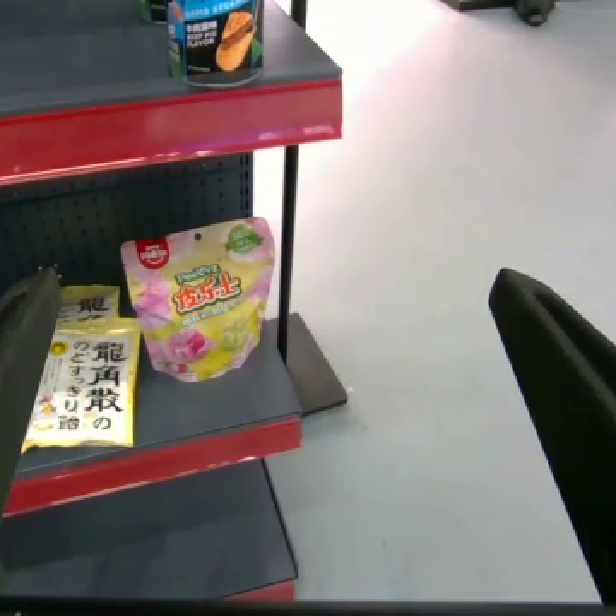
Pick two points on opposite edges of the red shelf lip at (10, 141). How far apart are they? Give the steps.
Physical size ≈ 3.9 cm
Endpoints: (8, 118), (16, 183)
Size in the image = √((16 − 8)² + (183 − 118)²) = 65 px
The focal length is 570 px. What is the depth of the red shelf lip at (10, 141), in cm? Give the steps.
Depth = focal length × physical size / size in the image = 570 × 3.9 / 65 = 34.2 cm
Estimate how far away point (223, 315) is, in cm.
68.1
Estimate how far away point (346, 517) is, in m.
1.174
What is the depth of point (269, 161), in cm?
212.0
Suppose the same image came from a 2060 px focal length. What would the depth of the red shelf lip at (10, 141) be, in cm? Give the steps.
Depth = focal length × physical size / size in the image = 2060 × 3.9 / 65 = 123.6 cm
